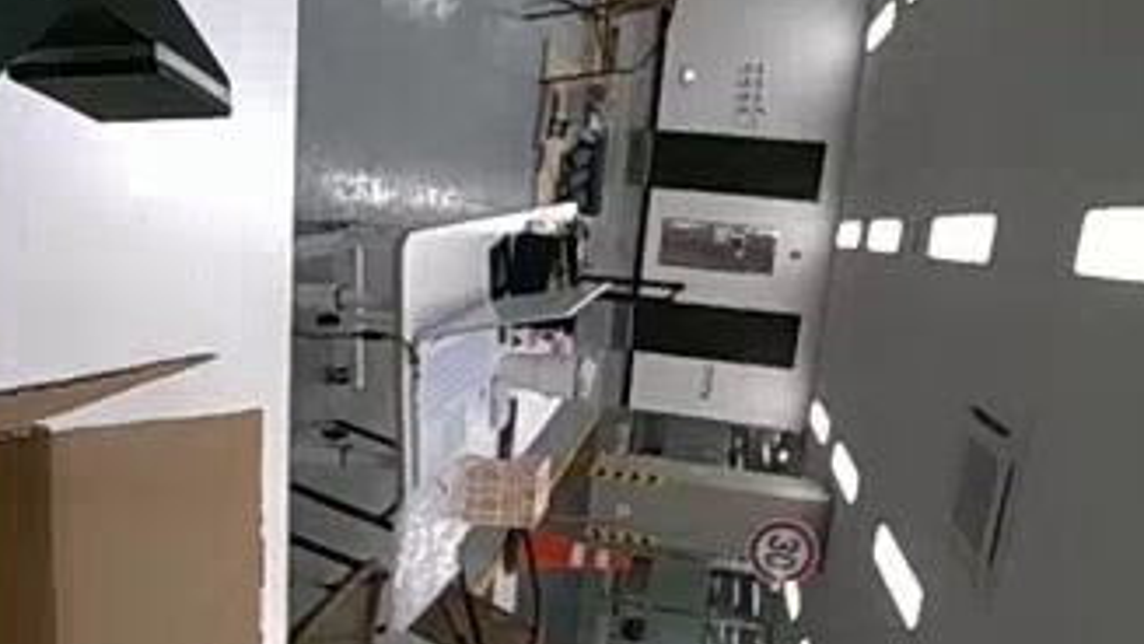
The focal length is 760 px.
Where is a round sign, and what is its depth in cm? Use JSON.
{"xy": [781, 547], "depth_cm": 493.5}
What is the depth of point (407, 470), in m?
1.14
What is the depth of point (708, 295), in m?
10.39
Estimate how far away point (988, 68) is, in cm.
496.4
